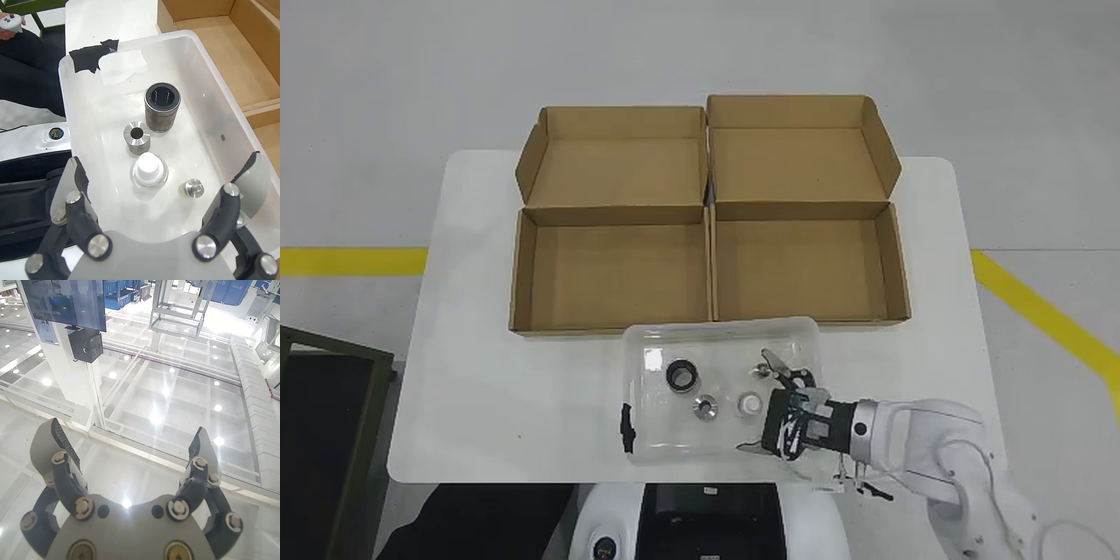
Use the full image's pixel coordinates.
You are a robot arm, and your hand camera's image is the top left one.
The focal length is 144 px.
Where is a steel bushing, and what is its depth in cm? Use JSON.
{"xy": [137, 140], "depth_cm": 20.2}
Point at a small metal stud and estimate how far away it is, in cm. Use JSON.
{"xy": [192, 188], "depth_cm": 18.3}
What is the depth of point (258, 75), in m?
0.30
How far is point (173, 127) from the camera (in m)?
0.27
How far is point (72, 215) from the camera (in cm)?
7.3
